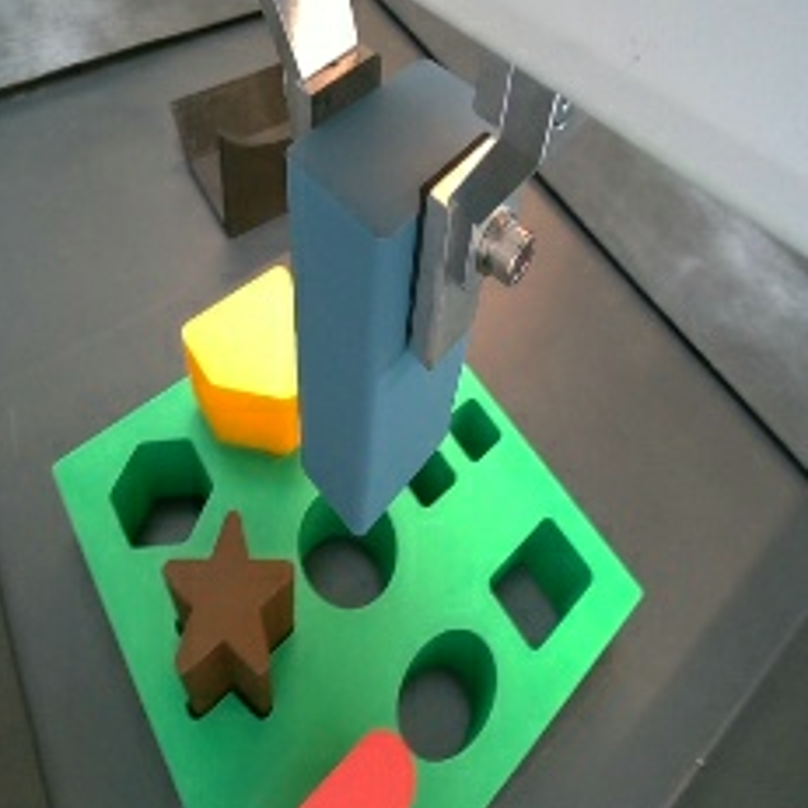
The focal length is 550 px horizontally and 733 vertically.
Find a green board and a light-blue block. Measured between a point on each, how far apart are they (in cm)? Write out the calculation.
Green board: pixel (487, 522), depth ~ 30.3 cm
Light-blue block: pixel (372, 414), depth ~ 15.1 cm
Difference in the image plane ~ 8.6 cm
Depth difference = 30.3 - 15.1 = 15.2 cm
Distance = sqrt(difference in the image plane**2 + depth difference**2) = sqrt(8.6**2 + 15.2**2) = 17.5 cm
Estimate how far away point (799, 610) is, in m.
0.351
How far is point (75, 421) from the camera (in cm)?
36.3
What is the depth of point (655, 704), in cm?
31.6
